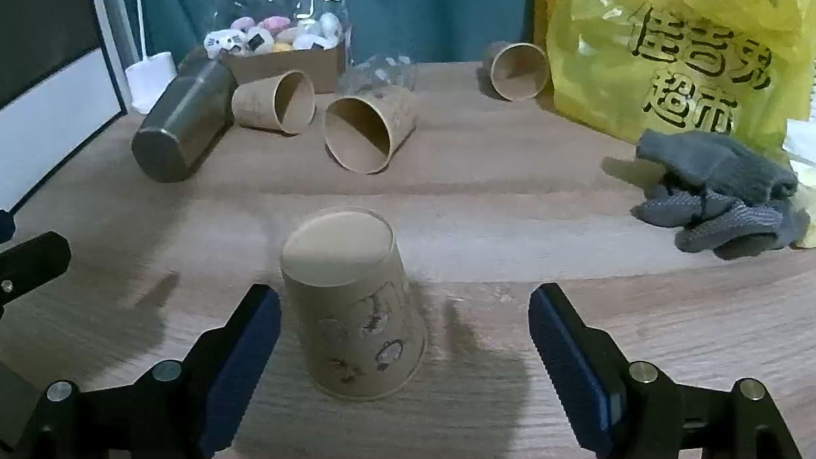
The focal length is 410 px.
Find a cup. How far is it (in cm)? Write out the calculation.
Position in the image: (363, 336)
Endpoints: (298, 322), (408, 285)
Apparent span = sqrt((408 - 298)**2 + (322 - 285)**2) = 116 px
Real span ~ 5.2 cm
Depth = focal length * real span / apparent span = 410 * 5.2 / 116 = 18.4 cm
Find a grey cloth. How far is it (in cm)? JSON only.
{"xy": [712, 161], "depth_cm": 25.2}
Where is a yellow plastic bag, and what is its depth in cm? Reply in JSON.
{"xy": [668, 38], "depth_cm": 34.1}
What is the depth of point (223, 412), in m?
0.069
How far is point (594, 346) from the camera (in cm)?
8.0
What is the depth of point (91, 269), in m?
0.280
